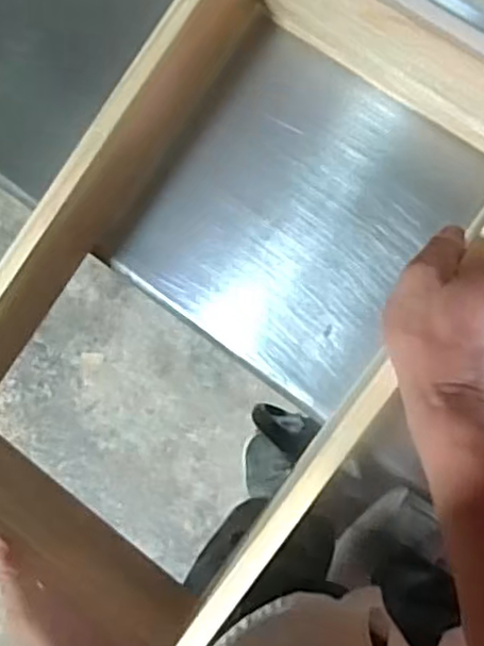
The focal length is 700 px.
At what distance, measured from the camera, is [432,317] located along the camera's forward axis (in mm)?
394

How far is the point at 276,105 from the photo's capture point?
578 millimetres

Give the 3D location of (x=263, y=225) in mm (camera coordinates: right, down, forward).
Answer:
(17, -84, 589)

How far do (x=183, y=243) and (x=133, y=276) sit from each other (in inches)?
1.99

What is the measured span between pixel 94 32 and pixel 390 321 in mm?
412

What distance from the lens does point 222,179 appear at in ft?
1.937

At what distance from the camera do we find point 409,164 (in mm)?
557

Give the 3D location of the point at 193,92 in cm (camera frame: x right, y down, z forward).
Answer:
(-4.1, -19.0, 56.4)

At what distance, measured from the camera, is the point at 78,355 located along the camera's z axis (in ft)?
4.811

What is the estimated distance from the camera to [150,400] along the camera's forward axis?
1446 mm

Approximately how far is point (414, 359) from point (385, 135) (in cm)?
23.3

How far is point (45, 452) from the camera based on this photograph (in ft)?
4.961

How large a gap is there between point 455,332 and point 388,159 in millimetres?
218

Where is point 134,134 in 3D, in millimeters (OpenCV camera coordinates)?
(-79, -139, 503)

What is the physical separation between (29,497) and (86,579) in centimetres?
9.1

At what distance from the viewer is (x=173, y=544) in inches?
57.98

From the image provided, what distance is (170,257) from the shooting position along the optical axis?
0.594 metres
